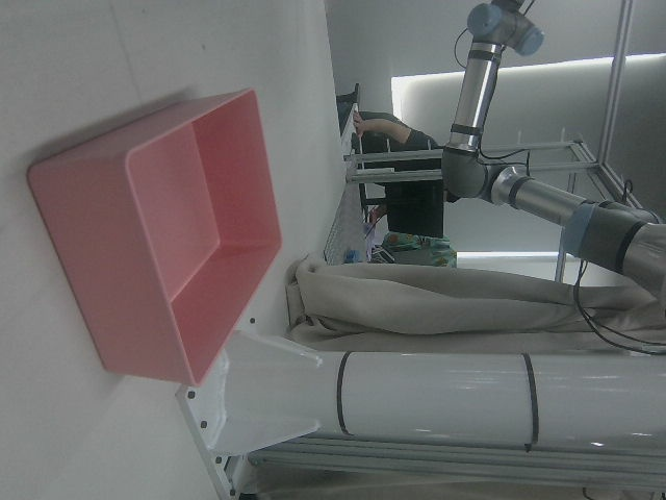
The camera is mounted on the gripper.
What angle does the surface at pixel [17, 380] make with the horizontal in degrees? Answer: ~0 degrees.
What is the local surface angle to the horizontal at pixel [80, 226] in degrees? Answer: ~86 degrees.
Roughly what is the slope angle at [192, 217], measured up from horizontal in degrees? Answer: ~1 degree.
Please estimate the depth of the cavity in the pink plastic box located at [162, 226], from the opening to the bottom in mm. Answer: ~98 millimetres.
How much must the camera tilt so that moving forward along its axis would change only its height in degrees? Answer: ~78 degrees.
